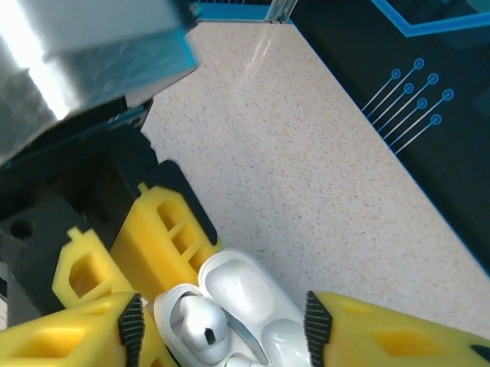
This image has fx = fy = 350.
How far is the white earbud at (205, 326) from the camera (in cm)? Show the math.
Physical size ≈ 2.1 cm
Edge pixels: (201, 295), (210, 364)
Size in the image = sqrt((210 - 201)^2 + (364 - 295)^2) = 70 px
Distance = focal length * physical size / size in the image = 350 * 2.1 / 70 = 10.5 cm
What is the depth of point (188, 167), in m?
0.475
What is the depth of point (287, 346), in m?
0.120
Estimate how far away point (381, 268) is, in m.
0.483
